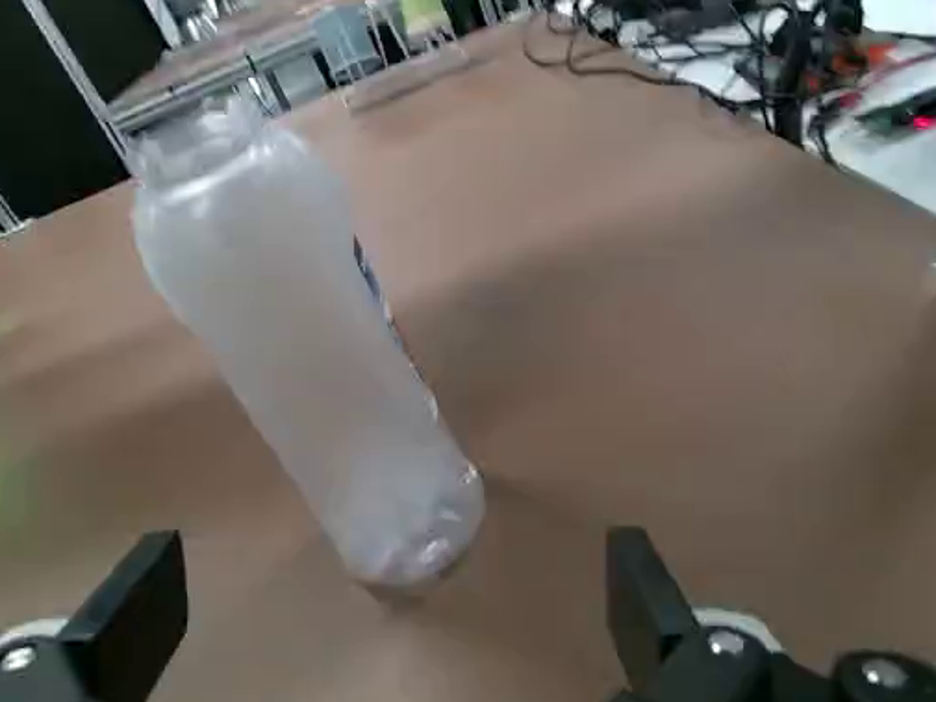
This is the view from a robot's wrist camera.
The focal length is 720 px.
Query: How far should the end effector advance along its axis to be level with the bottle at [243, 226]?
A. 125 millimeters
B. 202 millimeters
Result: A.
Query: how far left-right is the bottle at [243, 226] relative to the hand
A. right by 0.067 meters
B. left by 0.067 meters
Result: B.
